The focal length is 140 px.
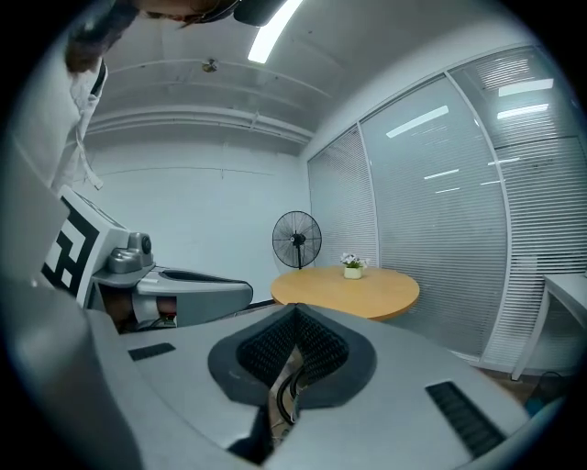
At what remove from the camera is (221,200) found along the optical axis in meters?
1.74

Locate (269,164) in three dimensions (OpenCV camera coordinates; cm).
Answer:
(-42.8, -111.6, 202.8)

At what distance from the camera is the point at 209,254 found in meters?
1.69

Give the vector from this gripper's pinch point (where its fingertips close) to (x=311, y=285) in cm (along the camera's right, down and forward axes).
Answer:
(10.5, 27.5, 75.1)

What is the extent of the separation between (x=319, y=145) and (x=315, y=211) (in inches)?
39.46

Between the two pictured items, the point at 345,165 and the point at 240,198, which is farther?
the point at 240,198

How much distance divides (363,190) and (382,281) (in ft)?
3.07

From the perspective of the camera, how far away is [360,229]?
1382 mm

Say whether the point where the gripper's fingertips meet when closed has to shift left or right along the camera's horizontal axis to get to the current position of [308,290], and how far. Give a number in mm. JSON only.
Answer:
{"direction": "right", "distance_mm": 80}

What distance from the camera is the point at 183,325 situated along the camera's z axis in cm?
6.9

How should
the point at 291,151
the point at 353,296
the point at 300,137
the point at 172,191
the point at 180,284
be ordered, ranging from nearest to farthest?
the point at 180,284 < the point at 353,296 < the point at 172,191 < the point at 300,137 < the point at 291,151

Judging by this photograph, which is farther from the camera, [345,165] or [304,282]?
[345,165]

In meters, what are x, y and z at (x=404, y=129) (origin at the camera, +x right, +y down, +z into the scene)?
(0.951, -0.930, 0.853)

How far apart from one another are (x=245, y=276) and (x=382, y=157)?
2.23m

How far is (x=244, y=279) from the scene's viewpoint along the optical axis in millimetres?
1906

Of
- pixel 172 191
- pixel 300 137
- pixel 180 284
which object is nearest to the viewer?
pixel 180 284

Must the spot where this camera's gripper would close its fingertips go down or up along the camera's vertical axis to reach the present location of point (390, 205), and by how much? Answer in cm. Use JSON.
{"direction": "up", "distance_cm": 32.4}

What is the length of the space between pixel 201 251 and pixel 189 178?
1.01 meters

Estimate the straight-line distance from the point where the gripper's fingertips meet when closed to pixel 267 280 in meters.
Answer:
2.10

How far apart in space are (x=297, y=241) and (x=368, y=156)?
1.32 meters

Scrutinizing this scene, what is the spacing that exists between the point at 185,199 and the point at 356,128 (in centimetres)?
230.5

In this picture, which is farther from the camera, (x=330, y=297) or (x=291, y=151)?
(x=291, y=151)

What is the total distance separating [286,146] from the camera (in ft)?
7.11

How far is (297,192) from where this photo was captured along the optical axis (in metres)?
2.22

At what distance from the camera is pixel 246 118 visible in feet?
4.76

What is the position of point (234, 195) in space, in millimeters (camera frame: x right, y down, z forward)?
(-873, -553, 1814)

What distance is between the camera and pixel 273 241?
1.97 meters
